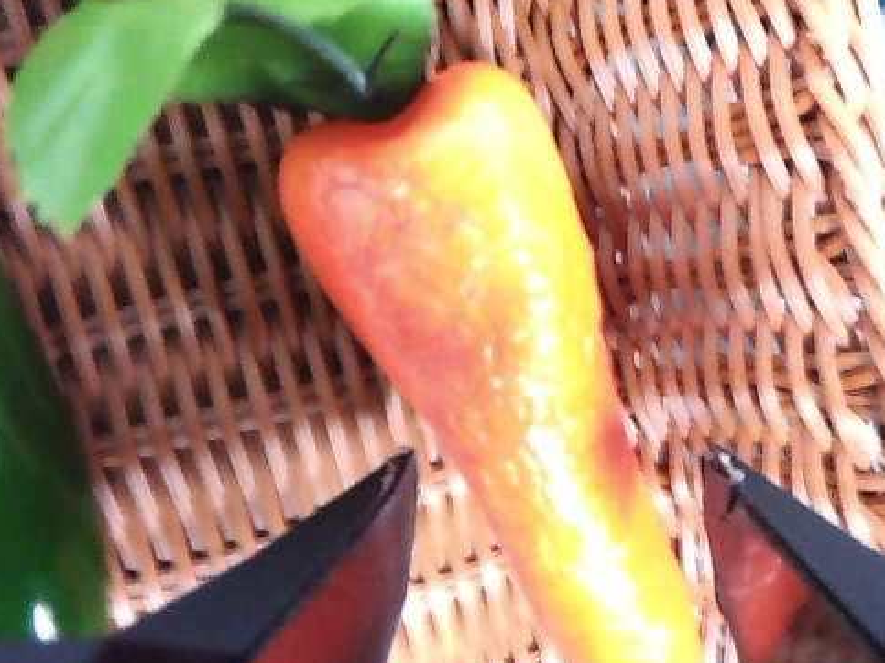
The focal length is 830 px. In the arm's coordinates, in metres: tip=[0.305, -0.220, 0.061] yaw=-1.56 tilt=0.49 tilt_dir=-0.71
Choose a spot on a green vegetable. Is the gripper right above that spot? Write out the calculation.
Green vegetable: pixel (19, 491)
Where the gripper would land: (490, 456)
Gap right in the image ≈ -0.074 m
Gap up in the image ≈ 0.006 m, ignoring height (the point only appears below the landing spot because of the viewpoint)
Image right, in the arm's axes = (cos(yaw), sin(yaw)) = (cos(-1.56), sin(-1.56)) = (0.011, -1.000)
Image up, in the arm's axes = (-sin(yaw), cos(yaw)) = (1.000, 0.011)
Move = gap right * image right + gap up * image up = -0.074 * (0.011, -1.000) + 0.006 * (1.000, 0.011) = (0.005, 0.074) m
Target = tip + move = (0.305, -0.220) + (0.005, 0.074) = (0.310, -0.146) m
Length of the move = sqrt(0.005^2 + 0.074^2) = 0.074 m
Lined up (within 0.02 m)? 0.074 >= 0.02, so no
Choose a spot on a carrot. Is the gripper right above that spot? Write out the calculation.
Carrot: pixel (484, 363)
Where the gripper would land: (490, 456)
Gap right in the image ≈ -0.013 m
Gap up in the image ≈ 0.022 m
Image right, in the arm's axes = (cos(yaw), sin(yaw)) = (cos(-1.56), sin(-1.56)) = (0.011, -1.000)
Image up, in the arm's axes = (-sin(yaw), cos(yaw)) = (1.000, 0.011)
Move = gap right * image right + gap up * image up = -0.013 * (0.011, -1.000) + 0.022 * (1.000, 0.011) = (0.022, 0.013) m
Target = tip + move = (0.305, -0.220) + (0.022, 0.013) = (0.327, -0.207) m
Length of the move = sqrt(0.022^2 + 0.013^2) = 0.026 m
Lined up (within 0.02 m)? 0.026 >= 0.02, so no
